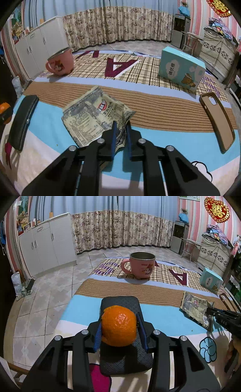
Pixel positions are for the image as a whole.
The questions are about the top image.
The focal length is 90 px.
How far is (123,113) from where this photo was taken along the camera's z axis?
125 millimetres

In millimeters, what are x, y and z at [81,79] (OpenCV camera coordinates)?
(-99, -48, 214)

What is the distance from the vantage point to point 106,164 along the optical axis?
9.6 centimetres

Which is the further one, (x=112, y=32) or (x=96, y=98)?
(x=112, y=32)

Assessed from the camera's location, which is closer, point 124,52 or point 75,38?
point 124,52

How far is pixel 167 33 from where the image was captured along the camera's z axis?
1.959 metres

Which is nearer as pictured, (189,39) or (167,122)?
(167,122)

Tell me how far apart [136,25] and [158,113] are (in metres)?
2.463

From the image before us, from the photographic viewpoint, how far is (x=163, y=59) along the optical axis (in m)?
0.185

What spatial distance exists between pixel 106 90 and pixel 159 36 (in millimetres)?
2816

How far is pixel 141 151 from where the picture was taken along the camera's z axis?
68 millimetres

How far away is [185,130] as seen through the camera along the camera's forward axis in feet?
0.395

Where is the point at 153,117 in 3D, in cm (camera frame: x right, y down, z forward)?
(5.2, 3.0, 14.1)

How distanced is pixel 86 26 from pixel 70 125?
2202 mm

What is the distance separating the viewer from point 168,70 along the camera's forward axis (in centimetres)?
19.4

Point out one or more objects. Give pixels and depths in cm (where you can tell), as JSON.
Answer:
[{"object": "brown phone case", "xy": [216, 120]}, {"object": "pink mug", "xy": [60, 63], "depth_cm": 20.0}, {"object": "light blue box", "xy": [181, 70], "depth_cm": 17.0}, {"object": "printed snack wrapper", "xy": [90, 116], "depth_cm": 14.3}]

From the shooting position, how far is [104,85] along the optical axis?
19.5cm

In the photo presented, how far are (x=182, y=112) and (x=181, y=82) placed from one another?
8.4cm
